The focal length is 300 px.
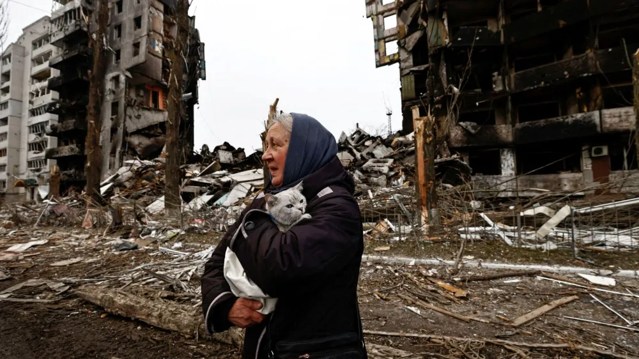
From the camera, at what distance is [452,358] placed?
2.60 metres

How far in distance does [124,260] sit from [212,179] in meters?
11.7

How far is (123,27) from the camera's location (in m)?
32.8

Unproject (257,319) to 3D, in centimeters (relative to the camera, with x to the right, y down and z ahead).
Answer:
(-26, 58, 123)

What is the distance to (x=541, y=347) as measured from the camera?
109 inches

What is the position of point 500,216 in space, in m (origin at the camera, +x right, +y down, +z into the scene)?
(3.93, 0.80, 6.43)

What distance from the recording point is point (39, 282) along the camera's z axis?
4.64 m

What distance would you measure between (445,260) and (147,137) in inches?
1372

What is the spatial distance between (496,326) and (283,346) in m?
3.07

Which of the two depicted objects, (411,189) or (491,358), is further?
(411,189)

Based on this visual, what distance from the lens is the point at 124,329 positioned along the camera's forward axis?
323cm

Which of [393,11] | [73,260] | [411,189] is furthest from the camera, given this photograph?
[393,11]

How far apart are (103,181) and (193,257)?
68.5 ft

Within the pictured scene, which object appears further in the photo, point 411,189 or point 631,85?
point 631,85

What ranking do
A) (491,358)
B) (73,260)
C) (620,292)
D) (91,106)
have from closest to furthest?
(491,358)
(620,292)
(73,260)
(91,106)

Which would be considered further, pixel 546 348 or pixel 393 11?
pixel 393 11

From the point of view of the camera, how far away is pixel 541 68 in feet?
60.2

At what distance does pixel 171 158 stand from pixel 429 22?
66.4 ft

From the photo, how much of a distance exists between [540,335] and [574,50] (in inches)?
913

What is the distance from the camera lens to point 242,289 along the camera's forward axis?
116 cm

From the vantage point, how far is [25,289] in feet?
14.6

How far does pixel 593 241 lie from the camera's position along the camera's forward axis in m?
5.53

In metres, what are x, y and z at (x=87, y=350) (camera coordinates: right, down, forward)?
(-2.22, 1.64, 2.84)
